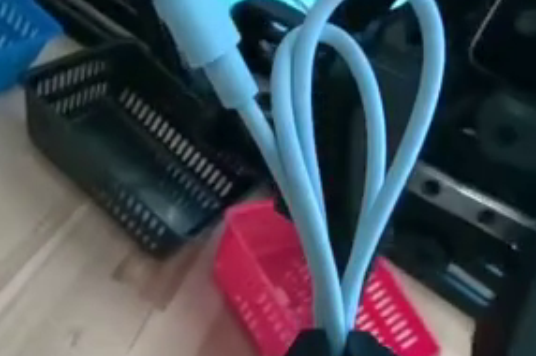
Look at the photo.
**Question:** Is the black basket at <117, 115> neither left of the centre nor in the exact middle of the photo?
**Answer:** no

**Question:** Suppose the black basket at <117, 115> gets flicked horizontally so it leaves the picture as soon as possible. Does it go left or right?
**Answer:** left

